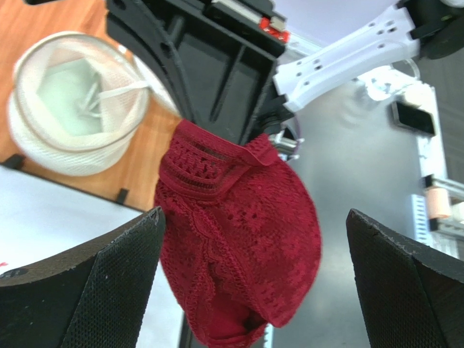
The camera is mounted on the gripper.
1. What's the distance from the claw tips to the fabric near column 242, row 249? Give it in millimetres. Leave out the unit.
29
